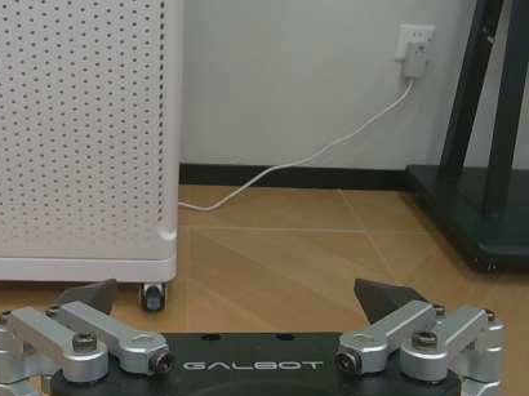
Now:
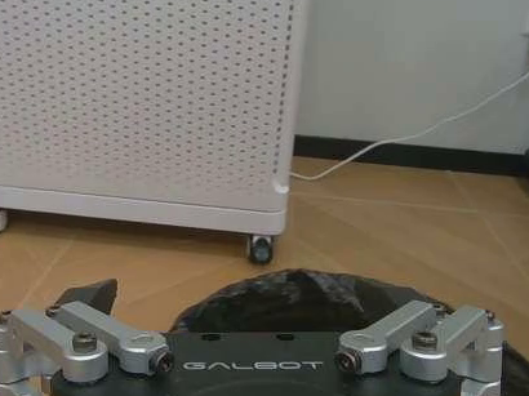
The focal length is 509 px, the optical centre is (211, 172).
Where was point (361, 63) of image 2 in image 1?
[250, 91]
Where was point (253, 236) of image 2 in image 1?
[144, 285]
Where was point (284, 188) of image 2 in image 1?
[171, 235]
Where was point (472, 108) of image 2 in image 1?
[356, 130]
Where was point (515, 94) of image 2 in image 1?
[393, 115]
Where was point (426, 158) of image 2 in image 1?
[317, 179]
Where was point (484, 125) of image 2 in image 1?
[368, 145]
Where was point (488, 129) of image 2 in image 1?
[371, 148]
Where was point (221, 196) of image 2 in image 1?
[107, 248]
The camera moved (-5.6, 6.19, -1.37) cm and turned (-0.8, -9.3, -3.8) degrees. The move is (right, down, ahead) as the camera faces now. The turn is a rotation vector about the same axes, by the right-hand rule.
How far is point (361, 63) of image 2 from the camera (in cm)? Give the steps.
Same point in image 1: (250, 91)
Lens distortion: small
Corrected for the turn = (250, 91) rotated by (0.8, 9.3, 3.8) degrees = (341, 87)
Shift in y = 87 - 63 = 24 px
Pixels from centre = 87 - 172 = -85 px
Depth = (focal length × move down - pixels from centre × move ahead) / shift = (509 × 6.19 - (-85) × (-1.37)) / 24 = (3150.71 - 116.45) / 24 = 3034.26 / 24 = 126.4 cm
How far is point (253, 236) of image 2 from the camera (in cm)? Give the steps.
Same point in image 1: (144, 285)
Lens distortion: small
Corrected for the turn = (144, 285) rotated by (0.8, 9.3, 3.8) degrees = (220, 275)
Shift in y = 275 - 236 = 39 px
Pixels from centre = 275 - 172 = 103 px
Depth = (focal length × move down - pixels from centre × move ahead) / shift = (509 × 6.19 - 103 × (-1.37)) / 39 = (3150.71 - (-141.11)) / 39 = 3291.82 / 39 = 84.4 cm
